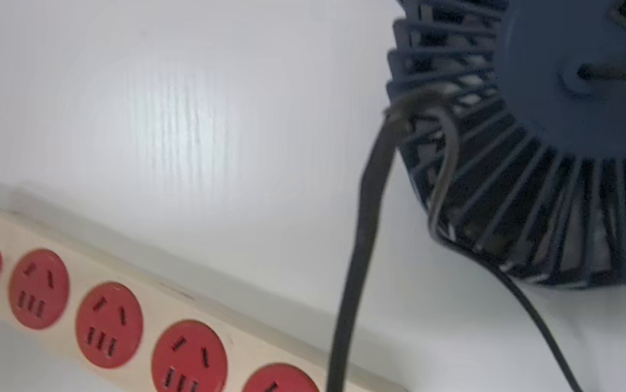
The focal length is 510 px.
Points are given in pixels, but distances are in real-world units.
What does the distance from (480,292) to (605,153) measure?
82mm

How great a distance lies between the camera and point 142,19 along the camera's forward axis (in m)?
0.290

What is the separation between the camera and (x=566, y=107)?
15.8 centimetres

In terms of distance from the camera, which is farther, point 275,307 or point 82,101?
point 82,101

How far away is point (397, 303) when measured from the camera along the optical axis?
0.739ft

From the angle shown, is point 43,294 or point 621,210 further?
point 43,294

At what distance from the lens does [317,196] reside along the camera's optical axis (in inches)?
9.57

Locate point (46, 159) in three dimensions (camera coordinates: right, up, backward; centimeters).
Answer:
(-15.6, 1.9, -29.1)

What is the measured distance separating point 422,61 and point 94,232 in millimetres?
192

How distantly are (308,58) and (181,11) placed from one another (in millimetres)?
80

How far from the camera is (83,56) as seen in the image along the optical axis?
297 mm

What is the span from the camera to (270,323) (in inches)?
9.30

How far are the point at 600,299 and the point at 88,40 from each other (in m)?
0.286

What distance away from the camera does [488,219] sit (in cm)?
17.7

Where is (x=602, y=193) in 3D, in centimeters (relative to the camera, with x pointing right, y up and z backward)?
(8.5, 0.0, -16.0)

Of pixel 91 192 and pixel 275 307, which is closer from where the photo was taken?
pixel 275 307

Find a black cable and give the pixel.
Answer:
(344, 356)

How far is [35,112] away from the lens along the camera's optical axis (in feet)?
0.981
